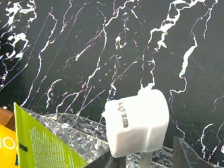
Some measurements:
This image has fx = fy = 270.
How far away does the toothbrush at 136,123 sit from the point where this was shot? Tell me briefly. Around 10.8 centimeters.
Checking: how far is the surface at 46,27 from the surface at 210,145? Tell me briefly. About 26.7 centimeters apart.
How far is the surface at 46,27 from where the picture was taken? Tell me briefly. Approximately 38.6 centimeters.
